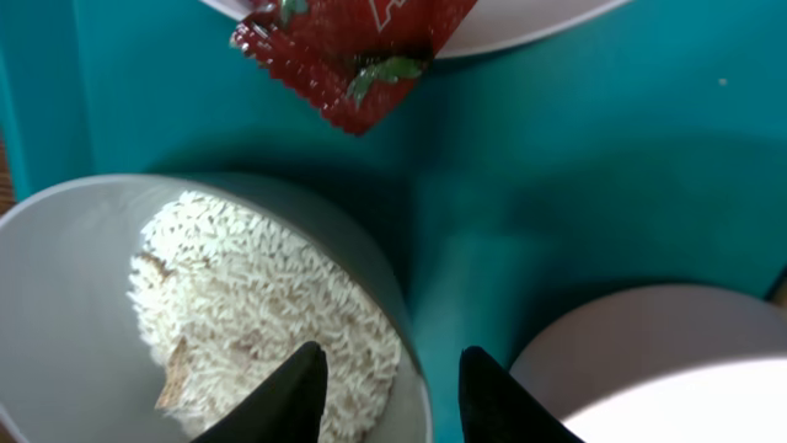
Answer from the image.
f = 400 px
Compared with the jaws, is the plate at (504, 23) on the left or the right? Answer in JSON. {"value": "right"}
To center the wrapper at (348, 49) on the gripper's axis, what sideways and vertical motion is required, in inches? Round it. Answer in JSON. Use signs: + is right and down. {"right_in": 0, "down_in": -3}
From the hand camera, give the plate at (504, 23)'s vertical offset from the gripper centerline. Answer in inches. Round it. Answer in JSON. Count down as positive. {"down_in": -3}
